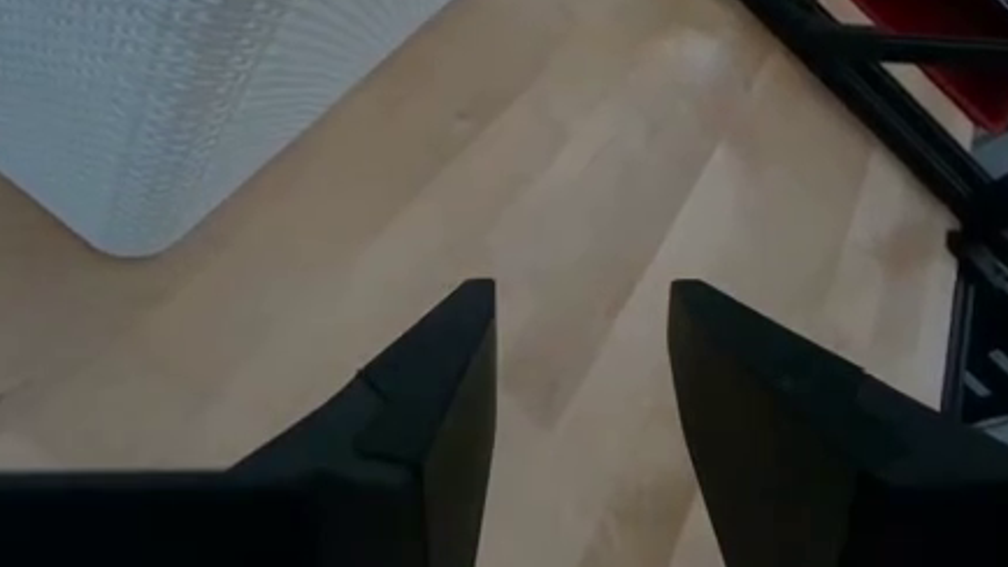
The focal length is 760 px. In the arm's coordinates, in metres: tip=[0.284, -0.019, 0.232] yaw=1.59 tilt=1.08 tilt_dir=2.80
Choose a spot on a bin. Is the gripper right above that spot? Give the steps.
Bin: pixel (124, 15)
Going straight down, the gripper lands at: (193, 558)
Gap right in the picture ≈ -0.075 m
Gap up in the picture ≈ 0.082 m
Picture right, in the arm's axes = (cos(yaw), sin(yaw)) = (cos(1.59), sin(1.59)) = (-0.019, 1.000)
Picture up, in the arm's axes = (-sin(yaw), cos(yaw)) = (-1.000, -0.019)
Move = gap right × picture right + gap up × picture up = -0.075 × (-0.019, 1.000) + 0.082 × (-1.000, -0.019) = (-0.081, -0.077) m
Target = tip + move = (0.284, -0.019) + (-0.081, -0.077) = (0.203, -0.096) m
Length of the move = √((-0.081)² + (-0.077)²) = 0.112 m
Lined up (within 0.02 m)? 0.112 ≥ 0.02, so no
